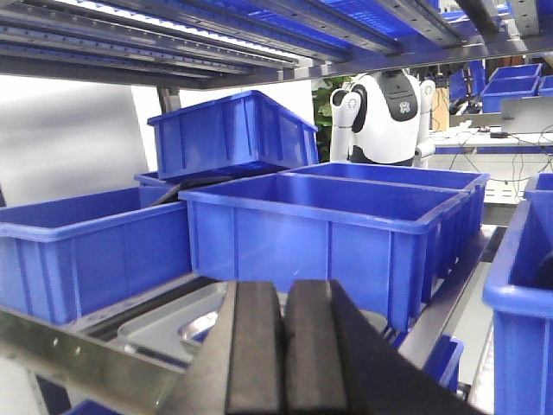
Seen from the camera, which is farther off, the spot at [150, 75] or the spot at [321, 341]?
spot at [150, 75]
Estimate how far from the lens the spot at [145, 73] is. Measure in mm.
1294
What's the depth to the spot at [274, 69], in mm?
1332
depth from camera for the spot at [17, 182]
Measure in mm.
1117
